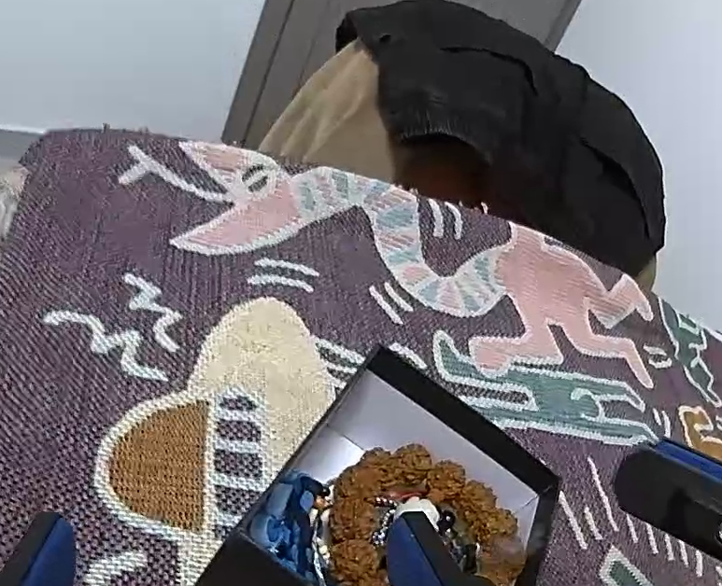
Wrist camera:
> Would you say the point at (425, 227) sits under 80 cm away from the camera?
Yes.
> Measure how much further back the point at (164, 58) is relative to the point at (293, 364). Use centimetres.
Around 117.8 cm.
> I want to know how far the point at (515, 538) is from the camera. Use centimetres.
Around 21.2 cm.
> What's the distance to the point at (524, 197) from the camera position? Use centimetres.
Around 69.8 cm.
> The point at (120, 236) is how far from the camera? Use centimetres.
Around 31.4 cm.
